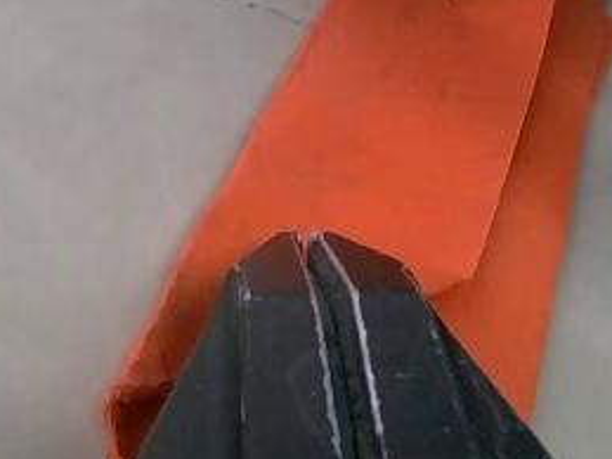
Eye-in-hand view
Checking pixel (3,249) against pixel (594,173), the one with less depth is pixel (3,249).
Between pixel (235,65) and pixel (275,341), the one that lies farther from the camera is pixel (235,65).
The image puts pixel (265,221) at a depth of 11.1 cm.
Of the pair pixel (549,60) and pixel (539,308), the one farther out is pixel (549,60).
